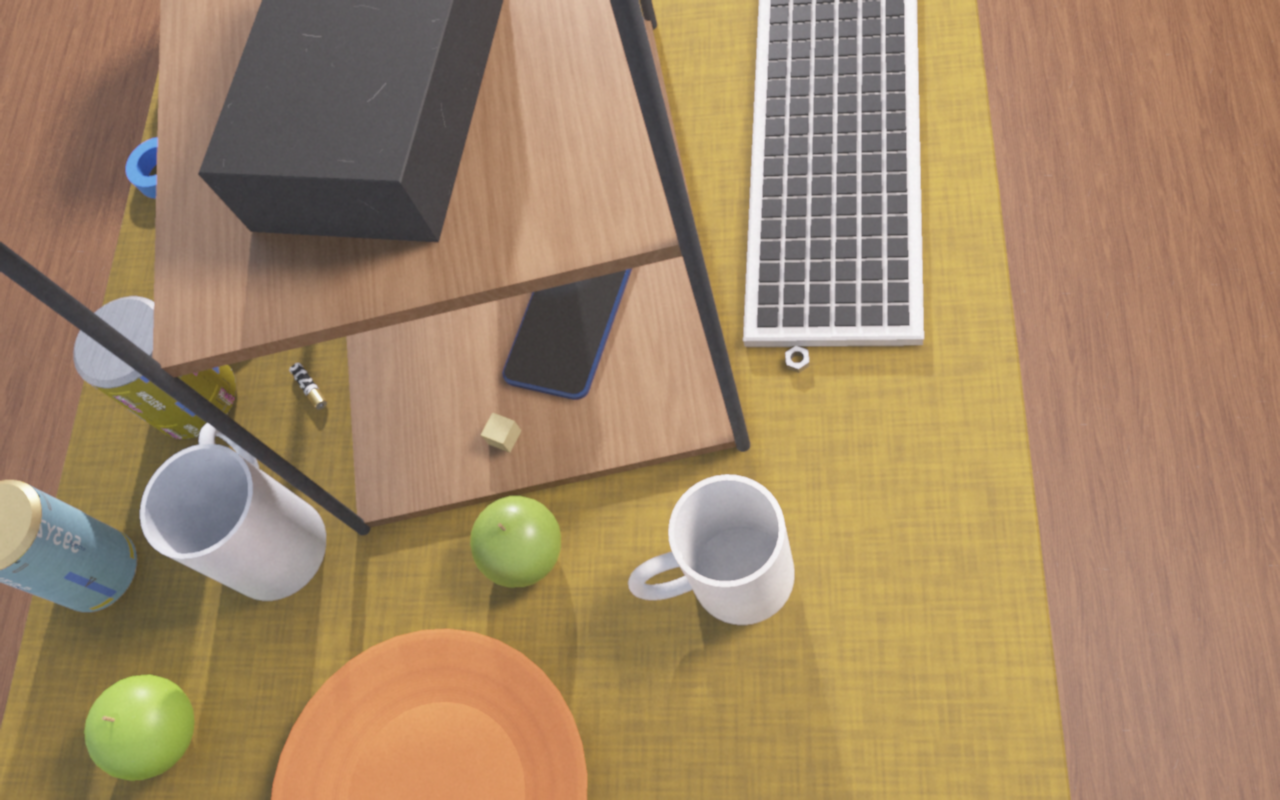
Prompt: Camera distance of the mug at (212, 507)?
Response: ~842 millimeters

Prompt: Out of the surface at (26, 197) and the block at (501, 432), which is closer in?
Response: the block at (501, 432)

Prompt: Hey, which is nearer the camera, the surface at (871, 241) or the surface at (141, 241)?
Response: the surface at (871, 241)

Prompt: From where this photo was taken, how far away is the surface at (1249, 299)?
Response: ~1786 millimeters

Prompt: Estimate depth: the can at (61, 551).
Response: ~798 millimeters

